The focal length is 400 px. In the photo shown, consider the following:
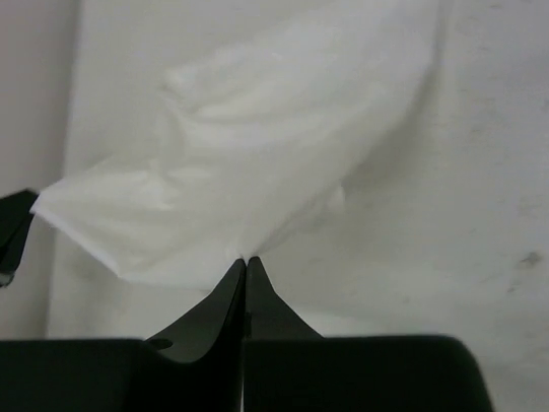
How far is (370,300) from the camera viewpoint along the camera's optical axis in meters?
0.262

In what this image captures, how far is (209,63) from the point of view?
391 millimetres

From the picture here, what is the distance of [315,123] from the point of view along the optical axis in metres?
0.297

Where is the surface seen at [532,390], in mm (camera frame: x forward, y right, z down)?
(196, 126, 90)

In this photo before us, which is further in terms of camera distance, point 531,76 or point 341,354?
point 531,76

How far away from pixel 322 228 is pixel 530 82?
0.153 m

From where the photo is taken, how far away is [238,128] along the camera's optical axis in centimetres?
33.6

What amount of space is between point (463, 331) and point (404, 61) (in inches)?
6.69

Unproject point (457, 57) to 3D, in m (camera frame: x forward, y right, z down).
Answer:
(0.241, 0.108, -0.088)

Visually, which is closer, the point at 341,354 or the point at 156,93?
the point at 341,354

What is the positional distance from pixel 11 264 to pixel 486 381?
1.310ft

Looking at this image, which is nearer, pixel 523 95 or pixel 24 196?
pixel 523 95

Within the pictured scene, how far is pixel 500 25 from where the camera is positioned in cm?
22.6

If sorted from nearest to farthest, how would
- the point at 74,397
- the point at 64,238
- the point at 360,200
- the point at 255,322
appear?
1. the point at 74,397
2. the point at 255,322
3. the point at 360,200
4. the point at 64,238

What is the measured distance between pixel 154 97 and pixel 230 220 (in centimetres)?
28.1

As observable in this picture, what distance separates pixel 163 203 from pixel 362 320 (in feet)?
0.594

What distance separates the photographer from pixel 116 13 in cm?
62.2

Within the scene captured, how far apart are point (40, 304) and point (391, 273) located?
72.5 cm

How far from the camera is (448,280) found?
229mm

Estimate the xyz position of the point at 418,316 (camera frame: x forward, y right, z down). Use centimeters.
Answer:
(23.9, 8.6, 6.6)

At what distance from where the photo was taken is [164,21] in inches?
19.83

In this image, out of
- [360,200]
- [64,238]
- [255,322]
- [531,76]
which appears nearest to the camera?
[255,322]

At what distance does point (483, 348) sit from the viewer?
0.697ft
